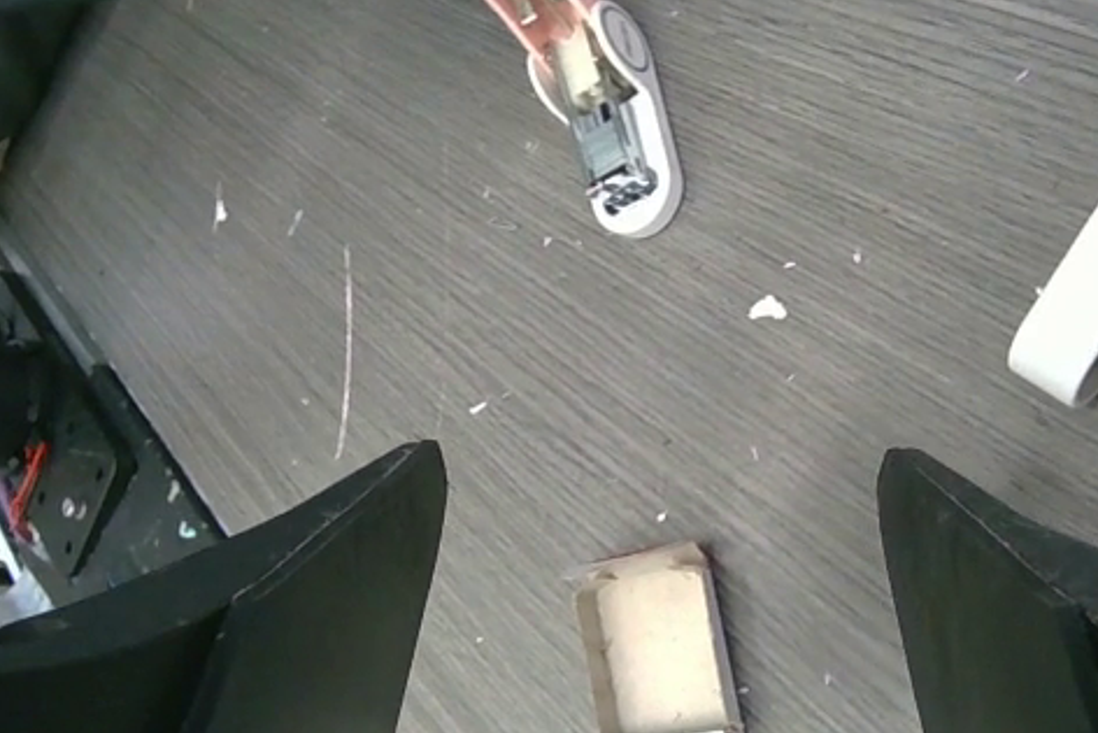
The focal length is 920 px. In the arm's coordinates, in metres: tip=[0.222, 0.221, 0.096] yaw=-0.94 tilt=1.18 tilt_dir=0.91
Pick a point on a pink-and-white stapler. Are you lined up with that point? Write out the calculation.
Pink-and-white stapler: pixel (557, 33)
Going straight down, the gripper lands at: (856, 497)
Error right in the picture ≈ -0.074 m
Error up in the picture ≈ 0.133 m
Picture right, in the arm's axes = (cos(yaw), sin(yaw)) = (cos(-0.94), sin(-0.94)) = (0.590, -0.808)
Picture up, in the arm's axes = (-sin(yaw), cos(yaw)) = (0.808, 0.590)
Move = error right × picture right + error up × picture up = -0.074 × (0.590, -0.808) + 0.133 × (0.808, 0.590) = (0.064, 0.138) m
Target = tip + move = (0.222, 0.221) + (0.064, 0.138) = (0.286, 0.359) m
Distance to move = √(0.064² + 0.138²) = 0.152 m
Lined up (within 0.02 m)? 0.152 ≥ 0.02, so no
